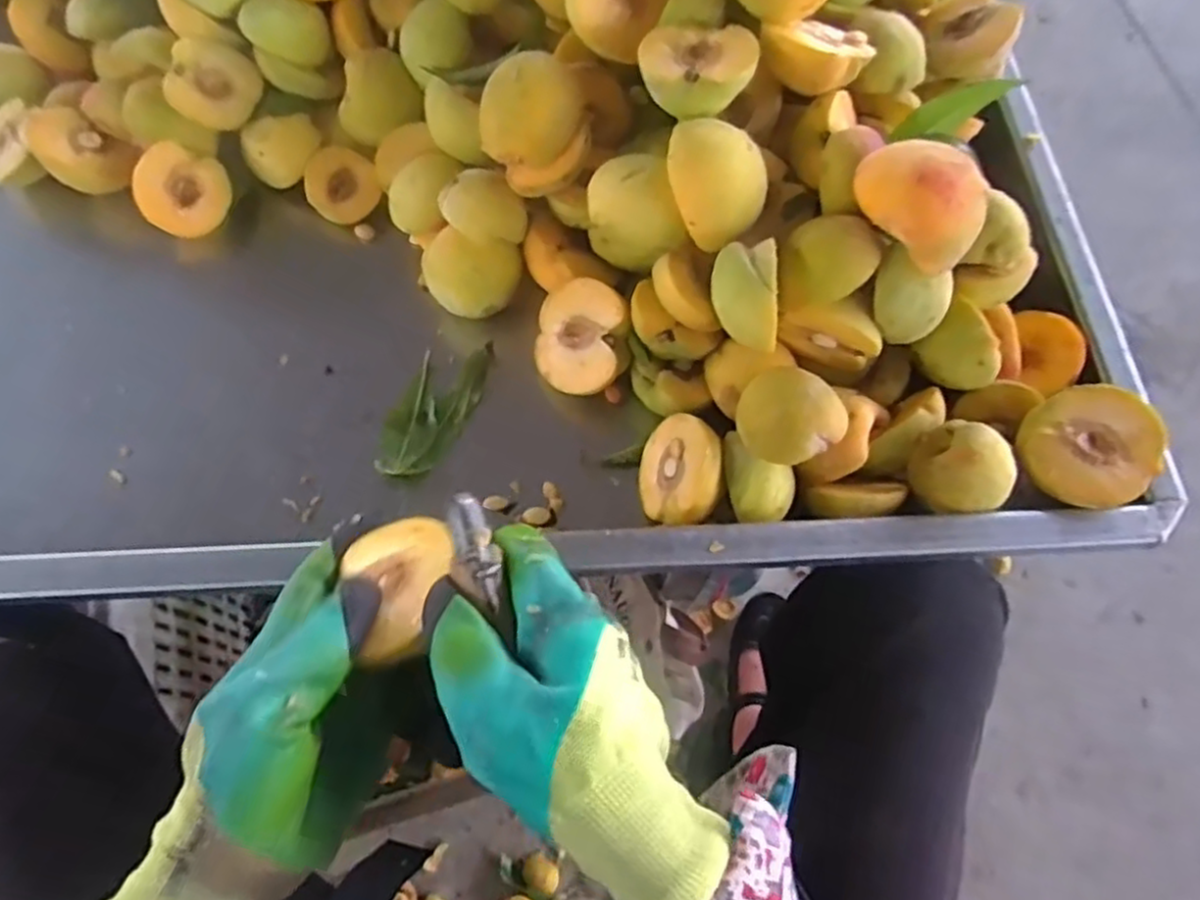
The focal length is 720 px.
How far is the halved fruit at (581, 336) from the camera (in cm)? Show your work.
Endpoints: (583, 277), (583, 395)
Real size: about 7.6 cm
Apparent size = 395 - 277 = 118 px
Distance = focal length * real size / apparent size = 720 * 7.6 / 118 = 46.4 cm
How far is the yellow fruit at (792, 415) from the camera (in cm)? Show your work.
Endpoints: (735, 415), (848, 415)
Real size: about 6.2 cm
Apparent size = 848 - 735 = 113 px
Distance = focal length * real size / apparent size = 720 * 6.2 / 113 = 39.5 cm
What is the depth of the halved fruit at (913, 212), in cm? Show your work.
Endpoints: (870, 152), (970, 249)
Real size: about 7.0 cm
Apparent size = sqrt((970 - 870)^2 + (249 - 152)^2) = 139 px
Distance = focal length * real size / apparent size = 720 * 7.0 / 139 = 36.3 cm
